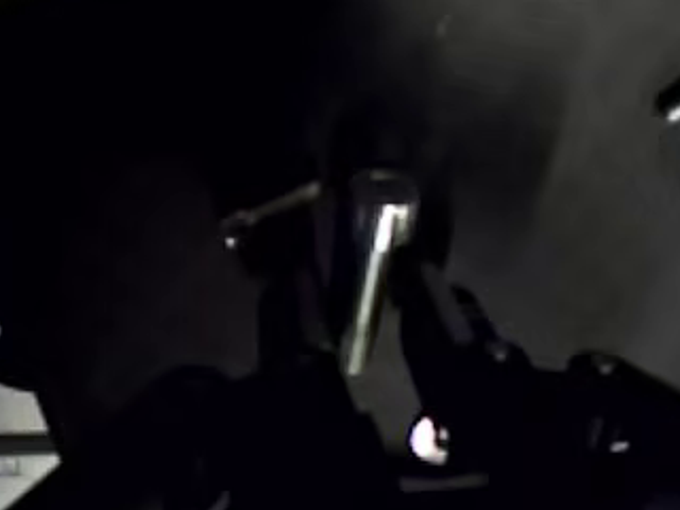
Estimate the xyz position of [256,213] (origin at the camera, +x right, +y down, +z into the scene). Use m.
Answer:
(-0.017, -0.009, 0.169)

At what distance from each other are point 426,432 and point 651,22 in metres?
0.12

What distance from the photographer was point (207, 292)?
0.603 ft

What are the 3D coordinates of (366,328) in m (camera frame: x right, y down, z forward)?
(0.006, 0.016, 0.178)

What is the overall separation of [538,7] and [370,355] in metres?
0.09

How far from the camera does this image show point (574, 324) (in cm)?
20.1

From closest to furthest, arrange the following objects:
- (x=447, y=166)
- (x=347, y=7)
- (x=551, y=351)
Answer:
(x=347, y=7), (x=447, y=166), (x=551, y=351)

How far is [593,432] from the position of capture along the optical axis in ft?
0.41

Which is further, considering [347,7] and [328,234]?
[328,234]

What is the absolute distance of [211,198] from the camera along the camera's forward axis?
0.17 m

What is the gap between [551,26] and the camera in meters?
0.16

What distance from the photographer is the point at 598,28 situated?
0.16 m

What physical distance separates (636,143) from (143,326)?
0.398 feet

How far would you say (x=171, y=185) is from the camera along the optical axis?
0.553ft

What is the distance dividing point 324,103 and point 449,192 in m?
0.04

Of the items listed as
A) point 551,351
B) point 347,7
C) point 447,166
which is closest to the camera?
point 347,7

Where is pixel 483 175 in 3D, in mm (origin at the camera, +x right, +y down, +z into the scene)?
(31, -17, 176)

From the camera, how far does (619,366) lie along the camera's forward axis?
5.45 inches

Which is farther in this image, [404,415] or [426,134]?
[404,415]

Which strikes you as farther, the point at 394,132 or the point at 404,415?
the point at 404,415

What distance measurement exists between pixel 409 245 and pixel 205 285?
47 millimetres

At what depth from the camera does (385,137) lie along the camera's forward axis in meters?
0.17
